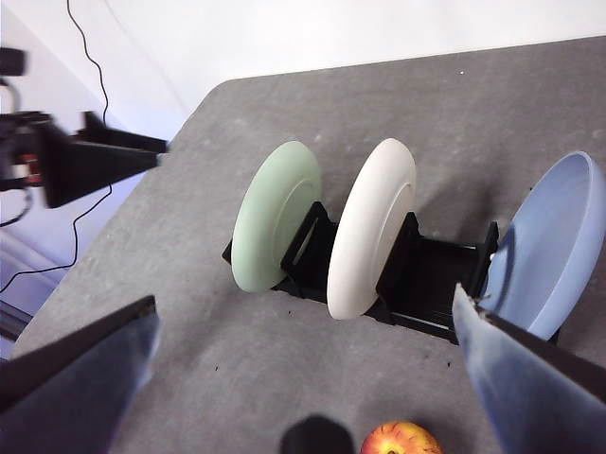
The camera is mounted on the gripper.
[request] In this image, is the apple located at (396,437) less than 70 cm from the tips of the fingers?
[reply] Yes.
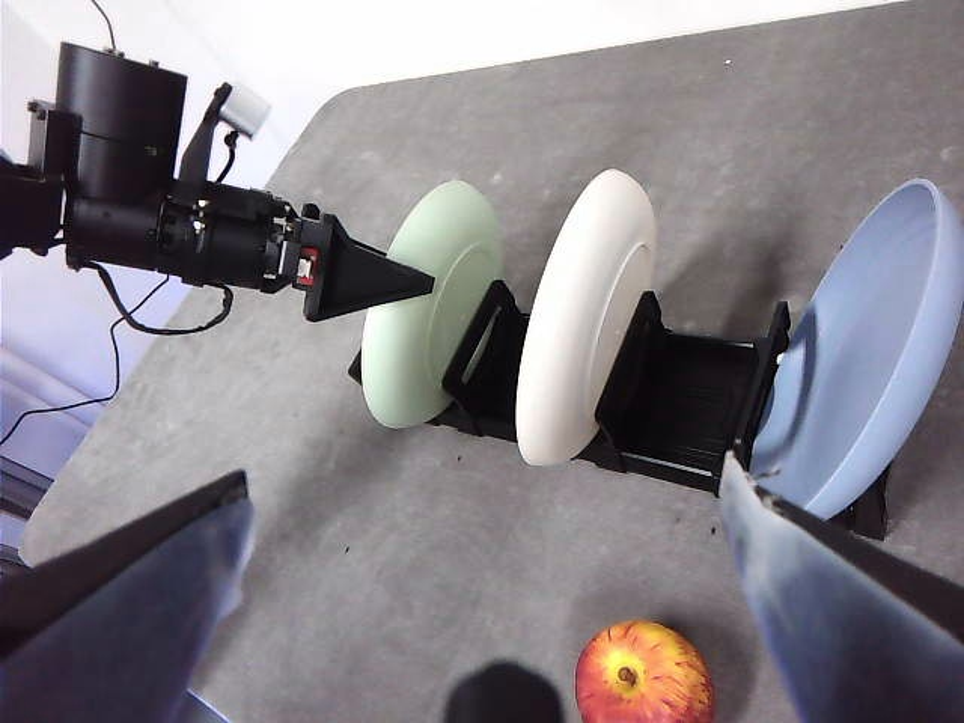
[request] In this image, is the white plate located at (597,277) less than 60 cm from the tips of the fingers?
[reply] Yes.
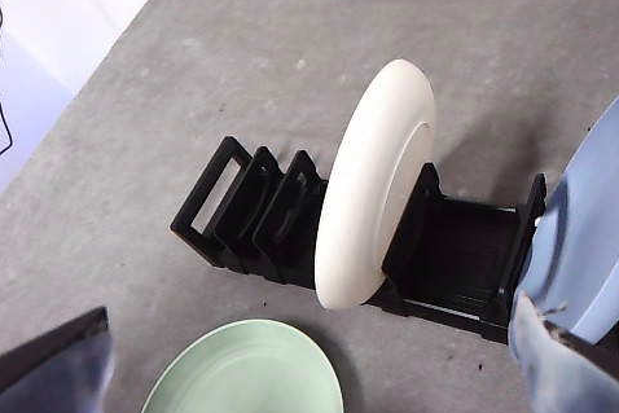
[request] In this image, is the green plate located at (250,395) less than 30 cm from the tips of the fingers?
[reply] No.
